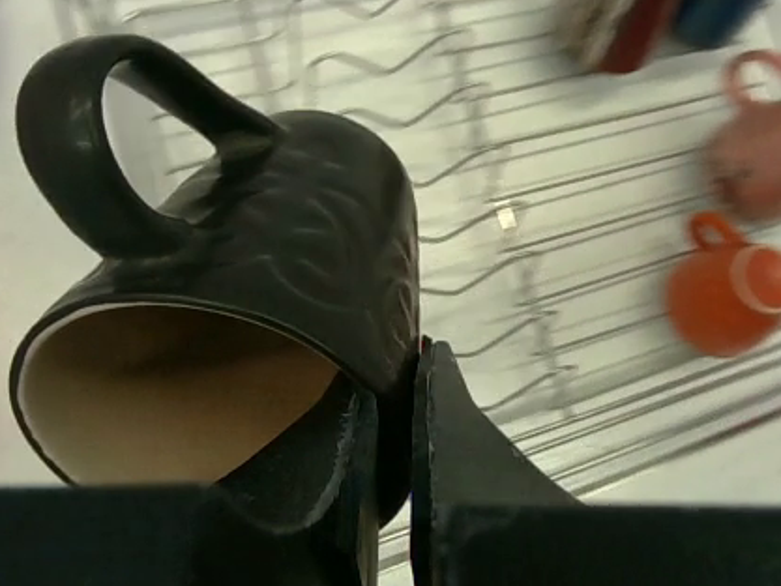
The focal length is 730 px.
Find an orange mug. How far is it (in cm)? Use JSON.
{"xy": [735, 289], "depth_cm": 37.7}
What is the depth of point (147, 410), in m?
0.140
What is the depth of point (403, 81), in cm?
43.8
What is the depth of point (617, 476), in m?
0.432
